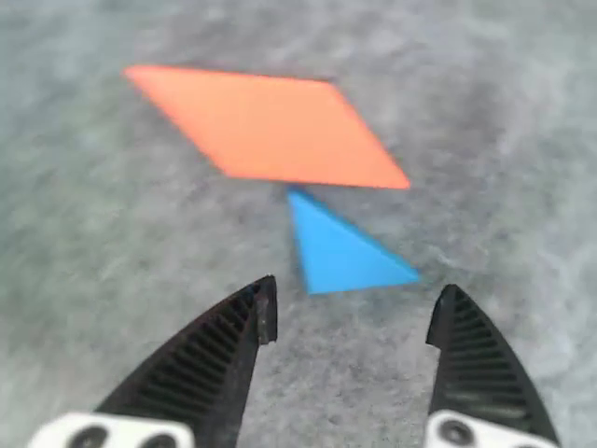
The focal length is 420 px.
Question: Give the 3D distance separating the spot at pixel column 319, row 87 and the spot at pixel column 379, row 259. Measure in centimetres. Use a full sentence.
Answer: The Euclidean distance from the spot at pixel column 319, row 87 to the spot at pixel column 379, row 259 measures 5.9 cm.

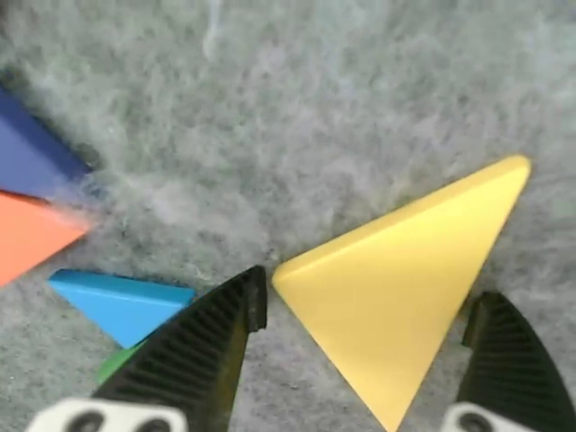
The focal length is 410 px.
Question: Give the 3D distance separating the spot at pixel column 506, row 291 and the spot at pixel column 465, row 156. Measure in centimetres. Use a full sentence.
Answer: The Euclidean distance from the spot at pixel column 506, row 291 to the spot at pixel column 465, row 156 measures 4.5 cm.

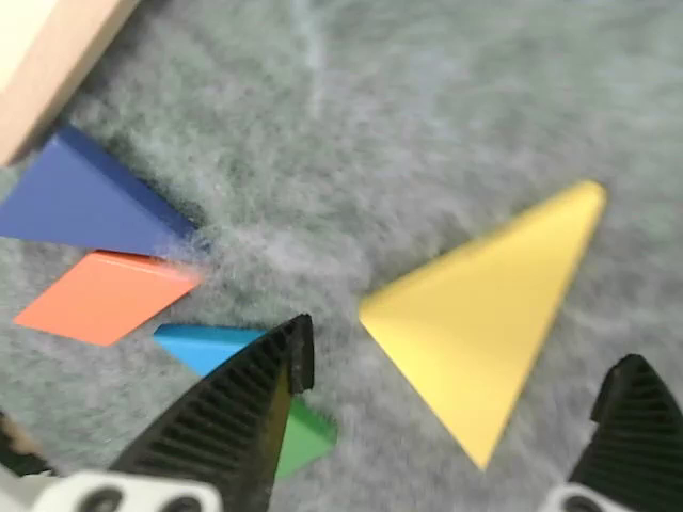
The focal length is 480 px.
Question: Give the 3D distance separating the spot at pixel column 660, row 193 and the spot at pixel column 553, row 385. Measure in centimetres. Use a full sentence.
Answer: The Euclidean distance from the spot at pixel column 660, row 193 to the spot at pixel column 553, row 385 measures 6.6 cm.

